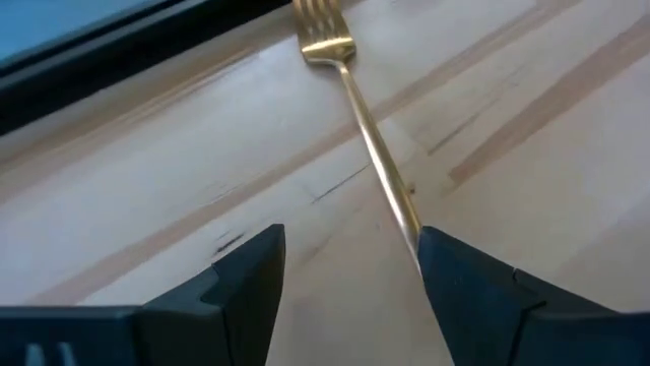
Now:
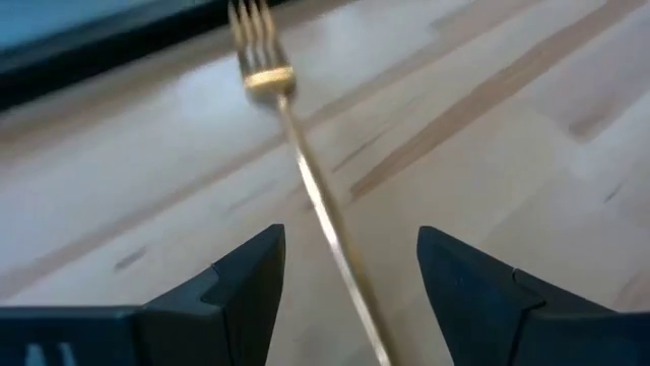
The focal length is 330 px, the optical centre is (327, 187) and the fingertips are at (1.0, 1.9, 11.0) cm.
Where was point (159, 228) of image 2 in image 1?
[252, 212]
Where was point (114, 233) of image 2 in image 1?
[206, 218]
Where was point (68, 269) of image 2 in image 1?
[162, 257]
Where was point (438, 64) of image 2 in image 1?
[534, 36]
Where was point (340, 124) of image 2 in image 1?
[429, 103]
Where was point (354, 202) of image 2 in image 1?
[455, 190]
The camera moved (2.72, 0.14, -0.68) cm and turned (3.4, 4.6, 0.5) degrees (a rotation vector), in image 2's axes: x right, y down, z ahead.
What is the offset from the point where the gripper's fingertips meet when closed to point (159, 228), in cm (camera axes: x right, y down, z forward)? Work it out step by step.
In image 1: (252, 212)
Lens distortion: small
Corrected for the turn = (252, 212) rotated by (-3.4, -4.6, -0.5) degrees = (223, 233)
Disparity in x = 223 - 159 = 64 px
Pixels from centre = 223 - 327 = -104 px
Depth = (focal length * move right - pixels from centre * move ahead) / disparity = (330 * 2.72 - (-104) * (-0.68)) / 64 = (897.6 - 70.72) / 64 = 826.88 / 64 = 12.9 cm
Right of the camera = (x - centre x) * depth / focal length = (159 - 327) * 12.9 / 330 = -6.6 cm
Down from the camera = (y - centre y) * depth / focal length = (228 - 187) * 12.9 / 330 = 1.6 cm
Offset = (right, down, depth) - fingertips = (-6.6, 1.6, 12.9) - (1.0, 1.9, 11.0) = (-7.6, -0.3, 1.9) cm
Between the fingers? no
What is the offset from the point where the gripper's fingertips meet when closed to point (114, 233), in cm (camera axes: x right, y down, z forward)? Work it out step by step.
In image 1: (206, 218)
Lens distortion: small
Corrected for the turn = (206, 218) rotated by (-3.4, -4.6, -0.5) degrees = (174, 241)
Disparity in x = 174 - 114 = 60 px
Pixels from centre = 174 - 327 = -153 px
Depth = (focal length * move right - pixels from centre * move ahead) / disparity = (330 * 2.72 - (-153) * (-0.68)) / 60 = (897.6 - 104.04) / 60 = 793.56 / 60 = 13.2 cm
Right of the camera = (x - centre x) * depth / focal length = (114 - 327) * 13.2 / 330 = -8.5 cm
Down from the camera = (y - centre y) * depth / focal length = (233 - 187) * 13.2 / 330 = 1.8 cm
Offset = (right, down, depth) - fingertips = (-8.5, 1.8, 13.2) - (1.0, 1.9, 11.0) = (-9.5, -0.1, 2.2) cm
Between the fingers? no
